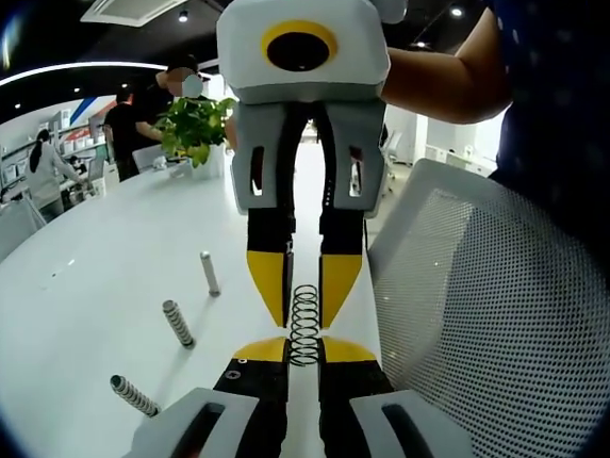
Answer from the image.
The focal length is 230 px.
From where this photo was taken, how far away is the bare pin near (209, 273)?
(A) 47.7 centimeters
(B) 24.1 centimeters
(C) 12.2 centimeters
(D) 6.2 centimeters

B

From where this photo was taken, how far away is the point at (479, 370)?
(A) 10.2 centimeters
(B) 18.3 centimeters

A

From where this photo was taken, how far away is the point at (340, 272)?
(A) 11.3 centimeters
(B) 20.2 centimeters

A

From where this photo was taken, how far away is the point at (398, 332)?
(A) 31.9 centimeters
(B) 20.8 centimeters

B

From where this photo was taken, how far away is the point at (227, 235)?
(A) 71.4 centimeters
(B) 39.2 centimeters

B

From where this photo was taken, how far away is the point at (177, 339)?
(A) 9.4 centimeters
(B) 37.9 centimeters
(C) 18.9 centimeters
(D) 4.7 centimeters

C

